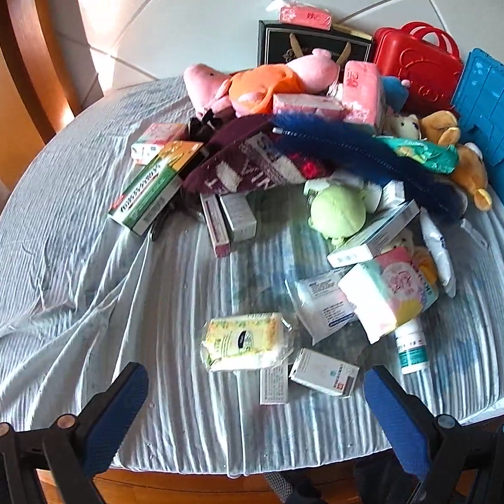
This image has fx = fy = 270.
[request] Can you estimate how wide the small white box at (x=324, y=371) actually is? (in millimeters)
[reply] Just about 35 millimeters.
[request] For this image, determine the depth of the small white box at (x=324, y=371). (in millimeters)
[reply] 236 millimeters.
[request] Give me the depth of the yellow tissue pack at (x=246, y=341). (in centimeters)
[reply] It's roughly 24.2 centimeters from the lens.
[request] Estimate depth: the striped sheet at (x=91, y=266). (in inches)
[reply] Estimated at 11.9 inches.
